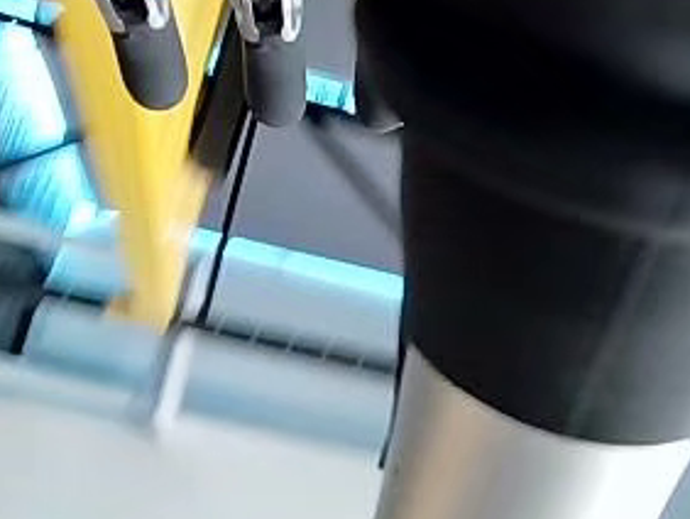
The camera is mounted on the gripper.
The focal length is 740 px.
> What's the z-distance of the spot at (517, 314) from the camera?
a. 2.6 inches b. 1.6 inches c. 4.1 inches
a.
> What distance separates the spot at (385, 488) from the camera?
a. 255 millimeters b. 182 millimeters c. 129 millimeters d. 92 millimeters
d.
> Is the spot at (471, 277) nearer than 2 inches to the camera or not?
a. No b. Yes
a.
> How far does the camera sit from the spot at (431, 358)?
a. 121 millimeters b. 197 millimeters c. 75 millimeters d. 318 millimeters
c.
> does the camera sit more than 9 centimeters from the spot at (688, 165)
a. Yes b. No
b.
